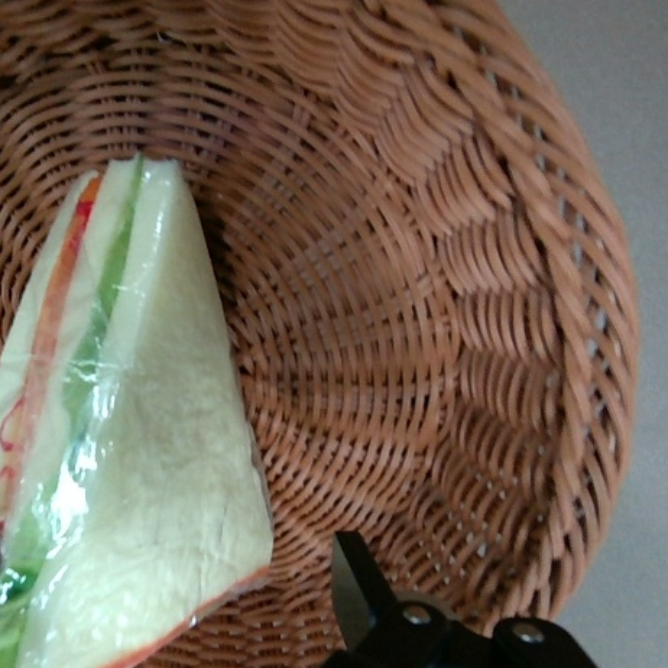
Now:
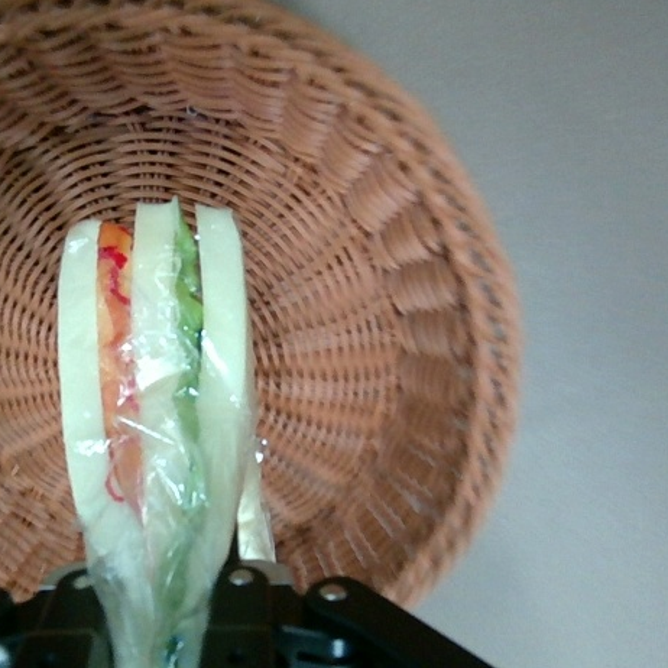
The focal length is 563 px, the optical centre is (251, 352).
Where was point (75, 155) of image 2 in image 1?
[29, 111]
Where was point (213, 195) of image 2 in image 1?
[198, 150]
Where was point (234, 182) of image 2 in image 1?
[225, 130]
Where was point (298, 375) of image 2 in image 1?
[321, 379]
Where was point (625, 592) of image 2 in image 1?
out of view
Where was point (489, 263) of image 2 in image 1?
[587, 219]
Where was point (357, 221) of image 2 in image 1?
[394, 172]
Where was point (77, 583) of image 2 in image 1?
on the gripper
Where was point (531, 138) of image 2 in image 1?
[655, 26]
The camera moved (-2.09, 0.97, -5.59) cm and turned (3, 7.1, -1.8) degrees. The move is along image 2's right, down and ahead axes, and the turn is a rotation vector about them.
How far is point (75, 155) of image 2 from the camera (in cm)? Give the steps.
In image 1: (29, 111)
Lens distortion: small
Without the rotation = (29, 111) rotated by (-3, -7.1, 1.8) degrees = (-42, 124)
Parallax in x = -42 - 75 = -117 px
Pixels from centre = -42 - 251 = -293 px
Depth = (focal length * move right - pixels from centre * move ahead) / parallax = (563 * (-2.09) - (-293) * (-5.59)) / (-117) = (-1176.67 - 1637.87) / (-117) = -2814.54 / (-117) = 24.1 cm
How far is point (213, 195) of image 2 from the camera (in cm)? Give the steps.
In image 1: (198, 150)
Lens distortion: small
Without the rotation = (198, 150) rotated by (-3, -7.1, 1.8) degrees = (134, 177)
Parallax in x = 134 - 213 = -79 px
Pixels from centre = 134 - 251 = -117 px
Depth = (focal length * move right - pixels from centre * move ahead) / parallax = (563 * (-2.09) - (-117) * (-5.59)) / (-79) = (-1176.67 - 654.03) / (-79) = -1830.7 / (-79) = 23.2 cm
